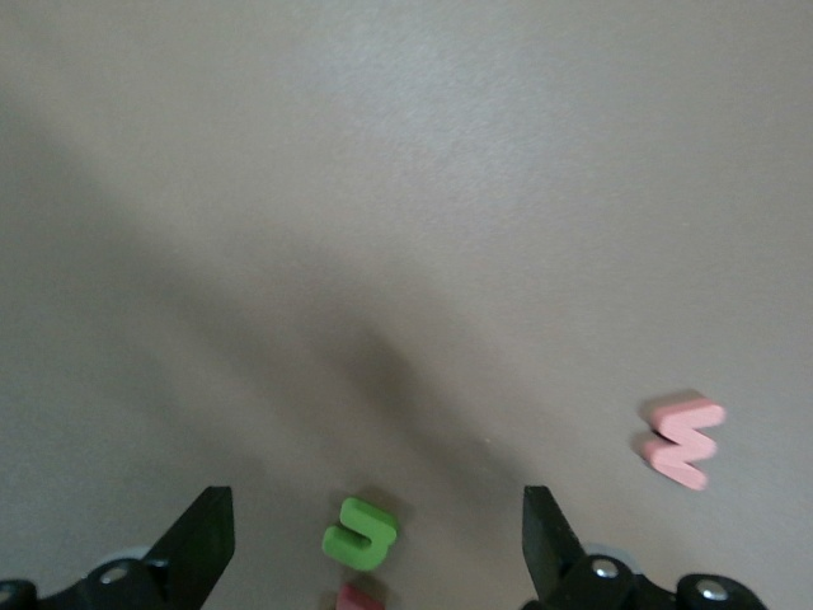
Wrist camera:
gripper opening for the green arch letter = 0.023 m
